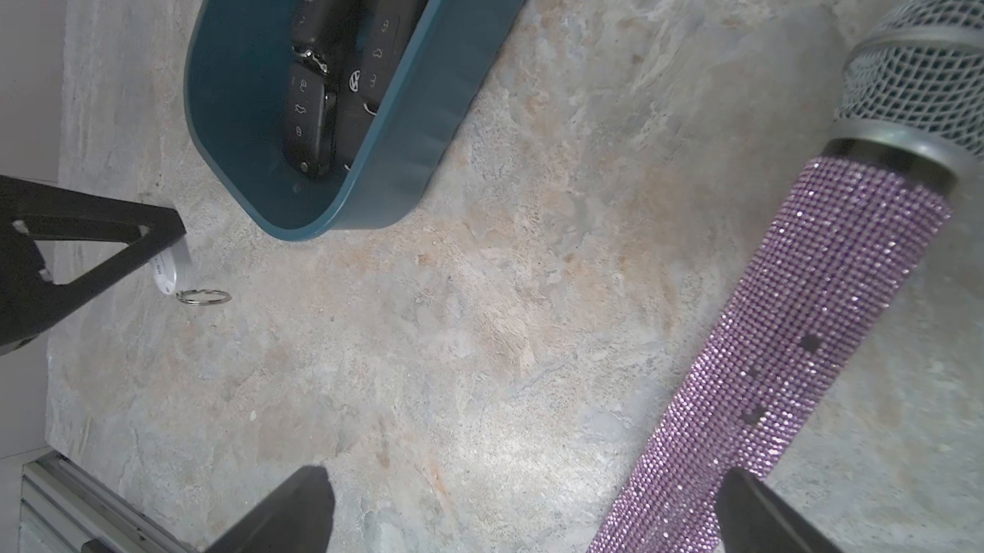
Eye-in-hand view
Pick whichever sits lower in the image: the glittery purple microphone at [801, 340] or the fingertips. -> the fingertips
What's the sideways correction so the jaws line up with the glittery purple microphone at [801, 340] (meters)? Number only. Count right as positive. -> +0.089
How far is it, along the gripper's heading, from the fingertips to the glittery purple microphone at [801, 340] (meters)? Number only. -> 0.042
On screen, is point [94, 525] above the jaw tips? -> no
